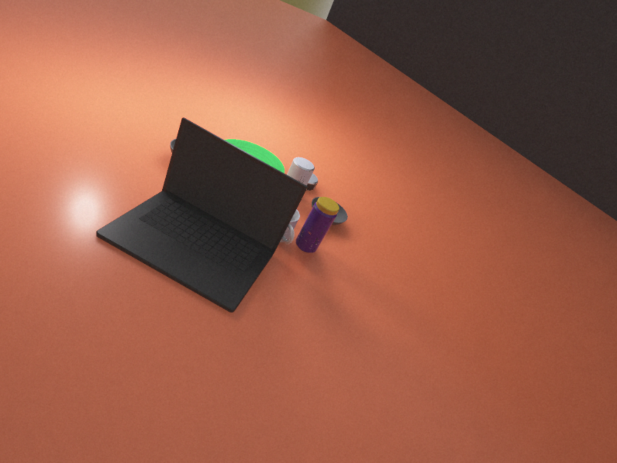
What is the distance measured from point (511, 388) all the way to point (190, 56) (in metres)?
1.893

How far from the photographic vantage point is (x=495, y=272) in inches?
52.38

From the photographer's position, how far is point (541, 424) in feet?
2.717

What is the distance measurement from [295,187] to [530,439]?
77.5cm

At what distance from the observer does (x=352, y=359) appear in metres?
0.742

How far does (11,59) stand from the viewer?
1.067 meters

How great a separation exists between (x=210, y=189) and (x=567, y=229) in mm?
2295

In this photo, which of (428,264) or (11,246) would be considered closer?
(11,246)

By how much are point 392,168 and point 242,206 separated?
1082 mm

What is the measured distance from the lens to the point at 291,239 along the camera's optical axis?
890mm

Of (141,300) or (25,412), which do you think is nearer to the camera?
(25,412)

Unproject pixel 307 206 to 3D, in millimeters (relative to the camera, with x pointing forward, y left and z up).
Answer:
(1131, 4, 82)

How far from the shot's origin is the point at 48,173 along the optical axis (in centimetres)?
78.7

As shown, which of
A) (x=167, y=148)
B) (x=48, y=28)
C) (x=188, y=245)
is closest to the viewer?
(x=188, y=245)

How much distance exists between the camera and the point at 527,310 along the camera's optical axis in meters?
1.209

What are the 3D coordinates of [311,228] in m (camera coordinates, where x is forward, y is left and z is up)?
(0.898, -0.009, 0.009)

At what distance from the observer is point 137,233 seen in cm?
74.6
